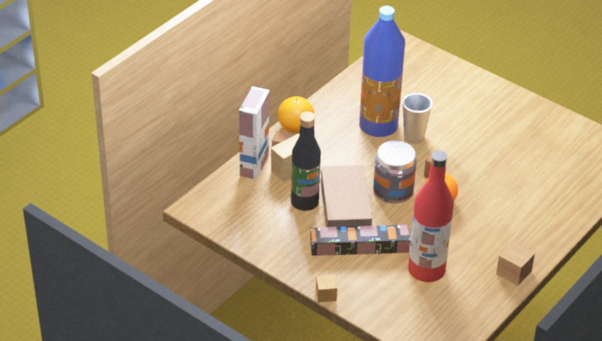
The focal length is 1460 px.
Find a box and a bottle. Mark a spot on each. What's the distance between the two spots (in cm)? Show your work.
Box: pixel (359, 240), depth ≈ 292.4 cm
Bottle: pixel (306, 166), depth ≈ 295.6 cm
Difference across the image ≈ 18.3 cm
Depth difference = 295.6 − 292.4 = 3.2 cm
Straight-line distance = √(difference across the image² + depth difference²) = √(18.3² + 3.2²) = 18.6 cm
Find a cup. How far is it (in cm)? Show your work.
Position in the image: (416, 116)
Opposite edges: (417, 93), (417, 143)
Size in the image = 143 − 93 = 50 px
Actual size ≈ 11.1 cm
Depth = focal length × actual size ÷ size in the image = 1460 × 11.1 ÷ 50 = 324.1 cm
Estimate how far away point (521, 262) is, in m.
2.866
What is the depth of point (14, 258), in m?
3.848
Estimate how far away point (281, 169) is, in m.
3.088
